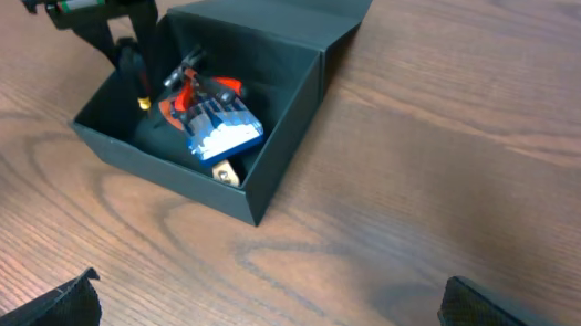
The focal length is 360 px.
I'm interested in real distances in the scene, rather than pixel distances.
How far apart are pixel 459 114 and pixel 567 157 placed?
4.49 inches

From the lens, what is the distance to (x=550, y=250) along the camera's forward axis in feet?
1.132

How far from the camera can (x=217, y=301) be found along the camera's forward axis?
32.4cm

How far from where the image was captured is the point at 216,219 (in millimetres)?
367

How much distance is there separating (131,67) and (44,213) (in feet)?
0.655

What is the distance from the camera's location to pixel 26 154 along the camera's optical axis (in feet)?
1.363

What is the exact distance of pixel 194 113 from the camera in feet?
1.255

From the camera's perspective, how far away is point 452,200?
0.374 m

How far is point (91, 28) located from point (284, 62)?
211 mm

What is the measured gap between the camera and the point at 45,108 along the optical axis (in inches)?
17.85

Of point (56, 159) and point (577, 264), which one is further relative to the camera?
point (56, 159)

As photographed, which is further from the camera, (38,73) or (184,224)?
(38,73)

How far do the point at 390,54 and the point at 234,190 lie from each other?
31.2cm

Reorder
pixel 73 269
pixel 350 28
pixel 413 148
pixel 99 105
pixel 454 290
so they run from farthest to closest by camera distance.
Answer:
pixel 350 28 → pixel 413 148 → pixel 99 105 → pixel 73 269 → pixel 454 290

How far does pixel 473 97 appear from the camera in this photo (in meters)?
0.445

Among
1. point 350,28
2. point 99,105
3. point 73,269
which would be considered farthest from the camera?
point 350,28

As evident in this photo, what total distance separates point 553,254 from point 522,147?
12.0cm

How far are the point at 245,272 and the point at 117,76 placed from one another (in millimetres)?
247

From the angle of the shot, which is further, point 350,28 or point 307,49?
point 350,28

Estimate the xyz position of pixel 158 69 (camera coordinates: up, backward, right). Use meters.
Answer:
(0.117, -0.439, -0.164)

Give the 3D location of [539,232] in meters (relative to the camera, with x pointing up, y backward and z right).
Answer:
(-0.067, -0.354, 0.237)

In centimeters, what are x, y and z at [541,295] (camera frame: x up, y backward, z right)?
(-11.7, -32.4, 22.0)

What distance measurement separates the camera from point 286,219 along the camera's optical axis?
1.199 feet
